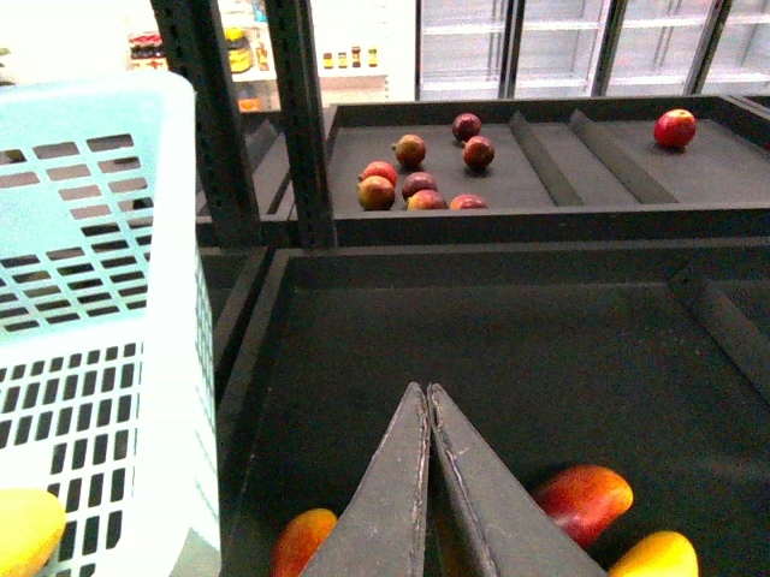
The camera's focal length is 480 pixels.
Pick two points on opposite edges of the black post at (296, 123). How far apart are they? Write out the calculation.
Physical span ≈ 5.7 cm
Opposite edges: (283, 125), (321, 120)
Span in pixels = √((321 - 283)² + (125 - 120)²) = 38 px
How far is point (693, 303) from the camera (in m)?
0.75
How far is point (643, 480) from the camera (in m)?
0.51
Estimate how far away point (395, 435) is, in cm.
7.9
